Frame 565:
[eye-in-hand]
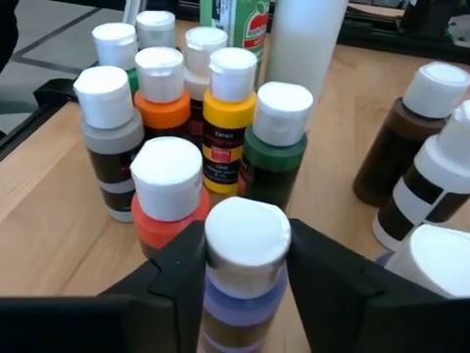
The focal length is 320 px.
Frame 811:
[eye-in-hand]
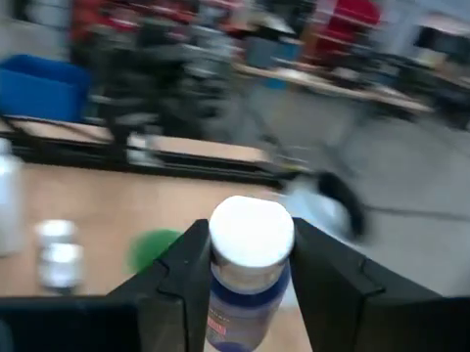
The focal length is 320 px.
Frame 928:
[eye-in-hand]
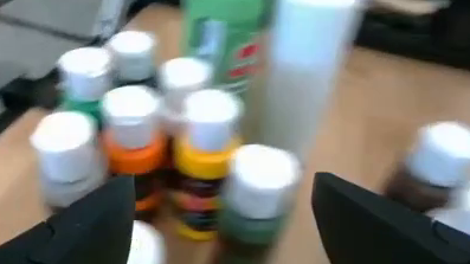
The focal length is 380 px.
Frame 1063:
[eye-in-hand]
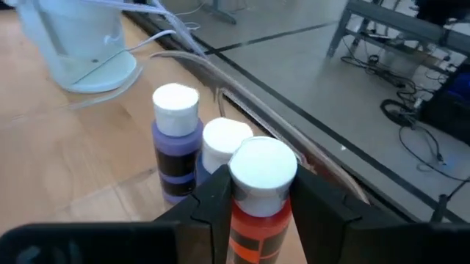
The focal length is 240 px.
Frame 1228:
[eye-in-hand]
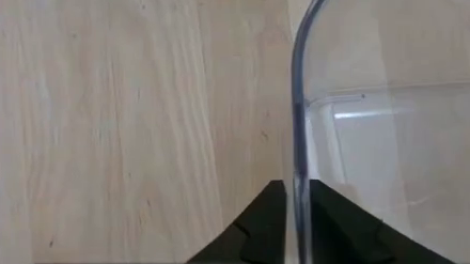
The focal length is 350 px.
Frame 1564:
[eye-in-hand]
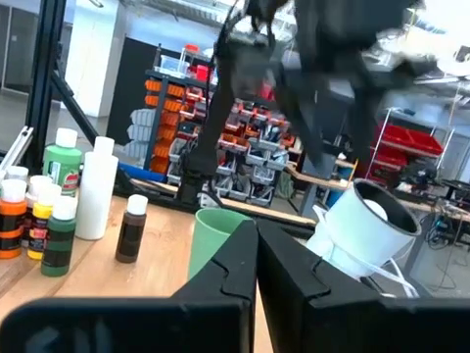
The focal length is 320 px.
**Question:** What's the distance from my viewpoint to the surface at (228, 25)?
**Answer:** It's roughly 52.9 cm from the lens.

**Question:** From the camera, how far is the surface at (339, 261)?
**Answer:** Somewhere near 44.6 cm.

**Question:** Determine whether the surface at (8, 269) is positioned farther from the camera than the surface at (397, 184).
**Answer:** No

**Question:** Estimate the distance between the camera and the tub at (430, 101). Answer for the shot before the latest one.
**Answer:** 17.1 cm, roughly.

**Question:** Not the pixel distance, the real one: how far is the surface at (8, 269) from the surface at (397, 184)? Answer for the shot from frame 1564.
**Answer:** approx 271.8 cm

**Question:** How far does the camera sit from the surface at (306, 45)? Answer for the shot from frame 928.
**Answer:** About 23.2 cm.

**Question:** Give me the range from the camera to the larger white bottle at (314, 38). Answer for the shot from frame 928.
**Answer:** Close to 22.9 cm.

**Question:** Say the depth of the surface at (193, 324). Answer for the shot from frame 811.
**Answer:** 6.9 cm.

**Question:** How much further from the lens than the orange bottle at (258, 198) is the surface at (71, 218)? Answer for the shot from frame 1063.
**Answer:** 9.8 cm.

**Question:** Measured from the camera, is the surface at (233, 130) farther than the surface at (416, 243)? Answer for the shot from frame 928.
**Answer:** Yes

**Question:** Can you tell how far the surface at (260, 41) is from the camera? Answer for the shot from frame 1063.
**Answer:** Depth: 234.7 cm.

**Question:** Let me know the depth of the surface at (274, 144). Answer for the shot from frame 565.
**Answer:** It's 16.2 cm away.

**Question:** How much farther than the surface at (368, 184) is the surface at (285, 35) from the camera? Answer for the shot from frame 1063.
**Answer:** 230.5 cm farther.

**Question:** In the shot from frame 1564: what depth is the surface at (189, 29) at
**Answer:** The depth is 443.3 cm.

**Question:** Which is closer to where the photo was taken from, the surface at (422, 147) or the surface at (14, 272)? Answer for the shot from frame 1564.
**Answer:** The surface at (14, 272) is closer.

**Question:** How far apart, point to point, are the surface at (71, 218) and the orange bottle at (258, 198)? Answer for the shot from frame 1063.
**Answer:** Best guess: 17.4 cm.

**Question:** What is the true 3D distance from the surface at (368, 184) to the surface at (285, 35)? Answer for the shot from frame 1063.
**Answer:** Roughly 258.8 cm in a straight line.

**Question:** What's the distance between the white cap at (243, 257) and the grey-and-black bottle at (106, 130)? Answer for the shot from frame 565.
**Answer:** Roughly 10.9 cm in a straight line.

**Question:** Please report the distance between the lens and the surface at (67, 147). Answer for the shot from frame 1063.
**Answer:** 23.4 cm from the camera.

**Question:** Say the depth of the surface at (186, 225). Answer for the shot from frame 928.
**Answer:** 23.9 cm.

